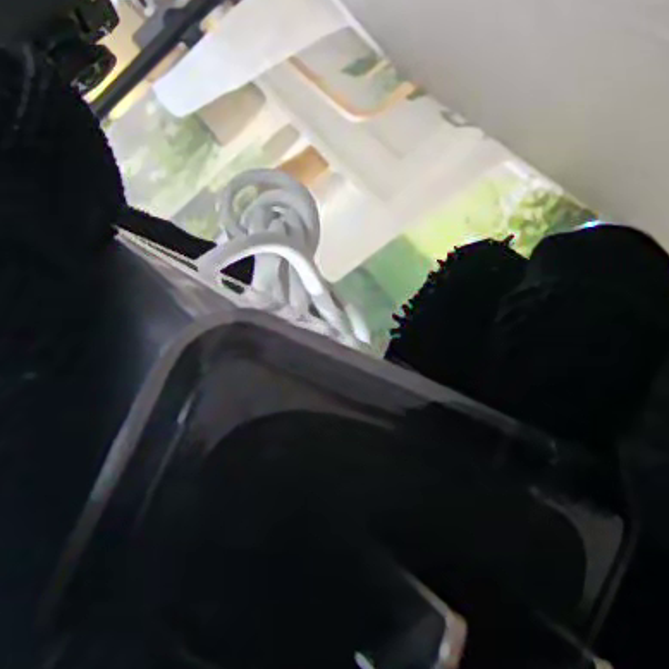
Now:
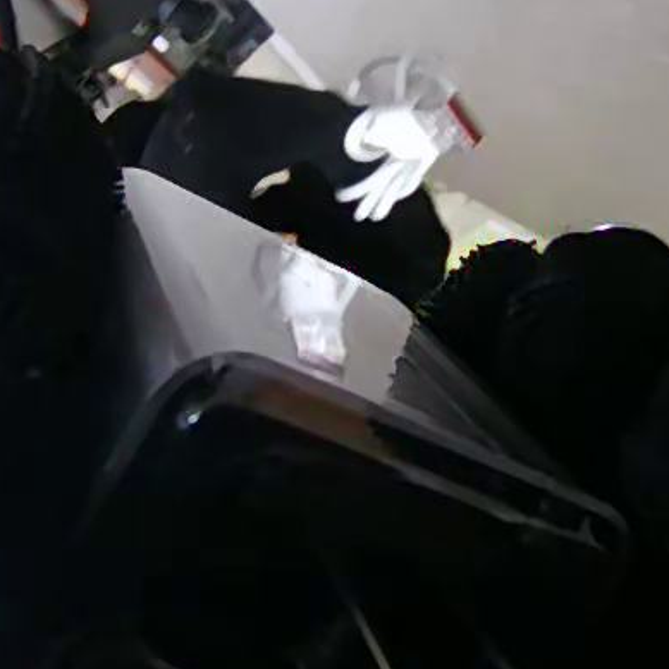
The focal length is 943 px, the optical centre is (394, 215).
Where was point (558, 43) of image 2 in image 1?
[561, 0]
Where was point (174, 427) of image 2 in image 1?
on the gripper
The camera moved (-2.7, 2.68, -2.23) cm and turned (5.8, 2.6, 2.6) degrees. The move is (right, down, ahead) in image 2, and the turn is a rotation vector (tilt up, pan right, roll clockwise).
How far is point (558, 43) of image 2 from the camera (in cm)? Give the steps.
In image 1: (561, 0)
Lens distortion: small
Corrected for the turn = (561, 0) rotated by (-5.8, -2.6, -2.6) degrees = (507, 93)
Parallax in x = 507 − 558 = -51 px
Pixels from centre = 507 − 394 = 113 px
Depth = (focal length × move right − pixels from centre × move ahead) / parallax = (943 × (-2.7) − 113 × (-2.23)) / (-51) = (-2546.1 − (-251.99)) / (-51) = -2294.11 / (-51) = 45.0 cm
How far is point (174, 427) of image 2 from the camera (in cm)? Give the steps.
In image 1: it moves with the camera, so can't triangulate
Depth by eye ≈ 6.8 cm
